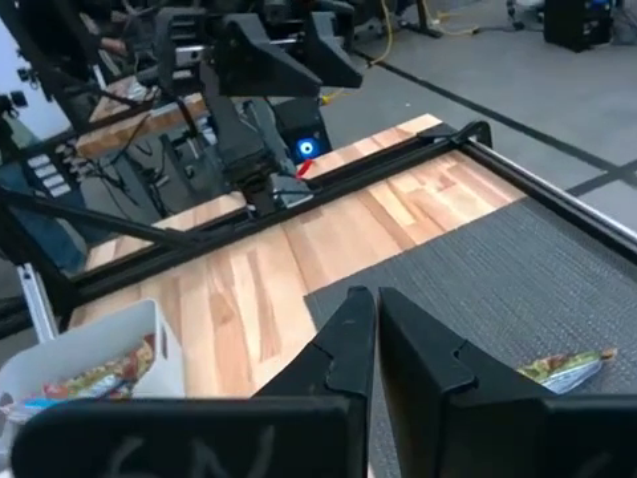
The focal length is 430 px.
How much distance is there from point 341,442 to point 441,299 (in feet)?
1.660

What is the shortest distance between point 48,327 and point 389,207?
54.3 centimetres

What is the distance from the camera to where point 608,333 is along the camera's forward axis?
1.360 feet

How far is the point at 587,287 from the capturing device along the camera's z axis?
463 millimetres

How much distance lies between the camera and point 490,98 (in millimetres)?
2858

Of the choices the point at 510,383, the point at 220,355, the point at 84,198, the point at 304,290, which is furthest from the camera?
the point at 84,198

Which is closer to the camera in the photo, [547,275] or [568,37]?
[547,275]

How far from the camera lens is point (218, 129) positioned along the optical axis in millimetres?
672

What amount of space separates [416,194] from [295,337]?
0.321 meters

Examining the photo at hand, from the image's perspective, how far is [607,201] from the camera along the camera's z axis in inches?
69.81

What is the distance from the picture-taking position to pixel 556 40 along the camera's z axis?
127.42 inches

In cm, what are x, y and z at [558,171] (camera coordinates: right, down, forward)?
(116.1, -32.5, 202.5)

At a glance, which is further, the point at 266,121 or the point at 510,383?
the point at 266,121

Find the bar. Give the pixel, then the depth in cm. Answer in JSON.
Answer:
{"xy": [564, 372], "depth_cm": 37.2}

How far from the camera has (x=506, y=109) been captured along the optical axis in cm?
266.7

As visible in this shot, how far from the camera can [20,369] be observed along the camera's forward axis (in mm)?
537

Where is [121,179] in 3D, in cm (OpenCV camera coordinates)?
(-77.2, -23.2, 173.3)

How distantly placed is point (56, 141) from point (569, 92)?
2790 millimetres
